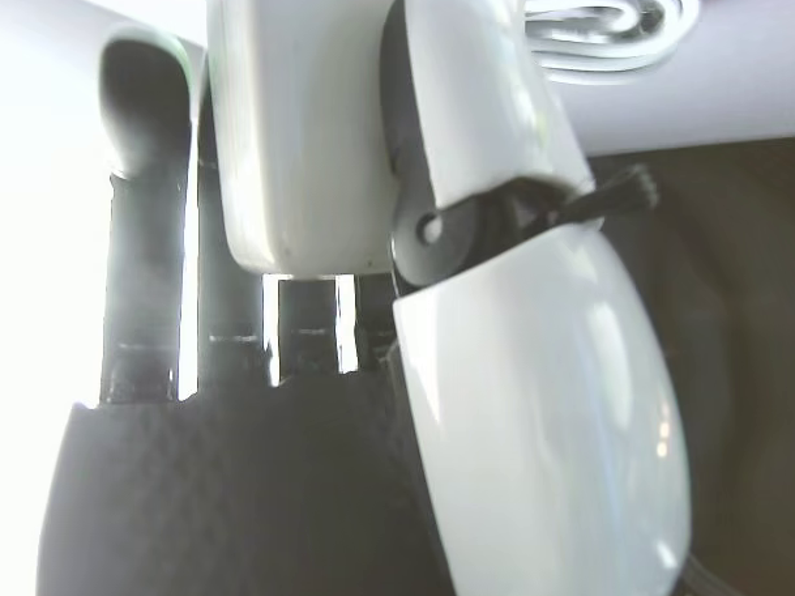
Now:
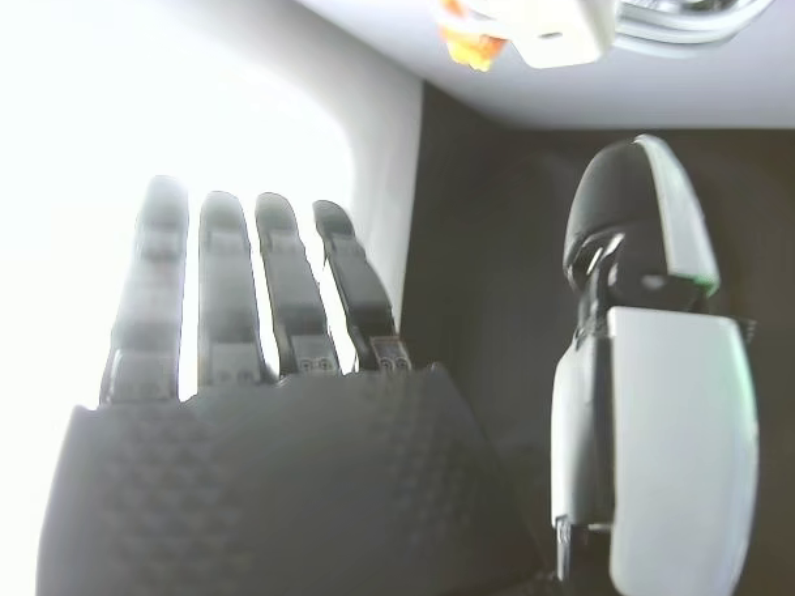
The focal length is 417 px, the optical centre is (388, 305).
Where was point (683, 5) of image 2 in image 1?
[612, 35]
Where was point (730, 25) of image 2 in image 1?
[659, 49]
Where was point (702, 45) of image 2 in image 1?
[637, 70]
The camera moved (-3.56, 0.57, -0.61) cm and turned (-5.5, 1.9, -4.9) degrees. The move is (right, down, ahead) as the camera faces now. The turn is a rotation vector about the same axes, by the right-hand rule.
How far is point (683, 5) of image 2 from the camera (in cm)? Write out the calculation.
Same point in image 1: (612, 35)
Lens distortion: too large to triangulate
Depth by eye: about 22.9 cm
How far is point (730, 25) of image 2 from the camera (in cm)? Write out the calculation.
Same point in image 1: (659, 49)
Lens distortion: too large to triangulate
Depth by eye: about 22.6 cm
